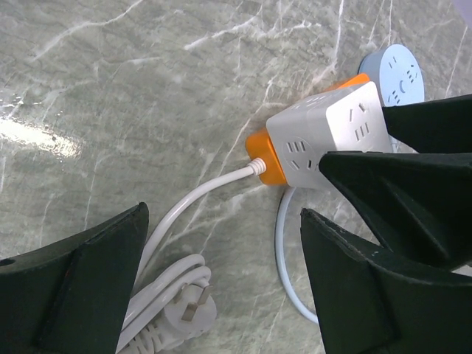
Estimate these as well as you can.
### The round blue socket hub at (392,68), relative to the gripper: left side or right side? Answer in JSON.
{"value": "right"}

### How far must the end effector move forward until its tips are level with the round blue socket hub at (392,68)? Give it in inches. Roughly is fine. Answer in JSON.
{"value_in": 9}

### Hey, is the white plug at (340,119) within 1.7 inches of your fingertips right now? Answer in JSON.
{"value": false}

